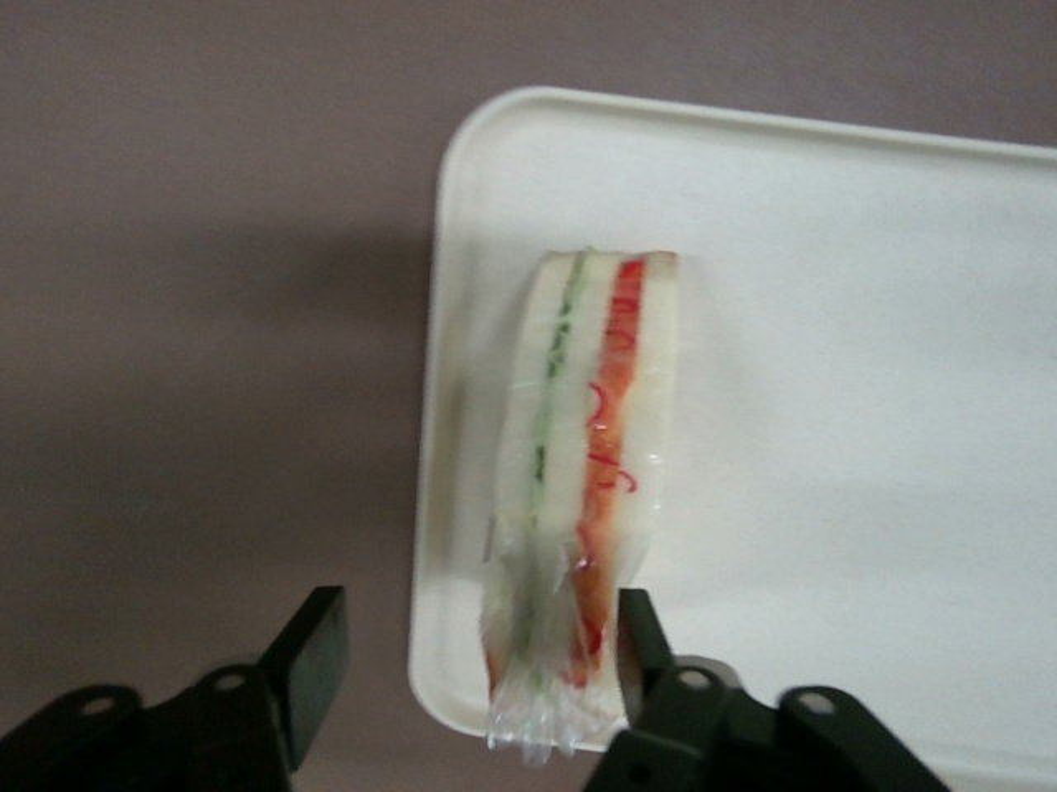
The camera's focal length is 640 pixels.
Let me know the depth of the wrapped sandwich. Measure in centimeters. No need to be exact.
17 centimeters
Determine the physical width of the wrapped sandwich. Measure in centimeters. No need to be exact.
4 centimeters
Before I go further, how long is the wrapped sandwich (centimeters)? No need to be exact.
15 centimeters
